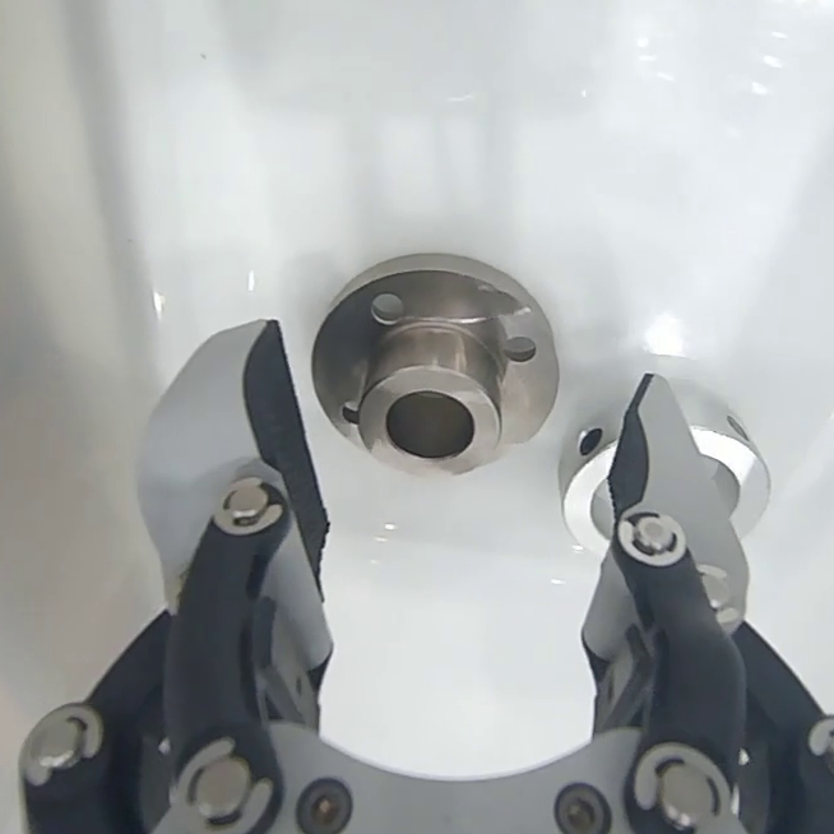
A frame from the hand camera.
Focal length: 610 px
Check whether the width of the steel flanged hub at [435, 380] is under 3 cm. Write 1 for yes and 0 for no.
0
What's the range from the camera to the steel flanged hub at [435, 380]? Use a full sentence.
The distance between the lens and the steel flanged hub at [435, 380] is 11.8 cm.
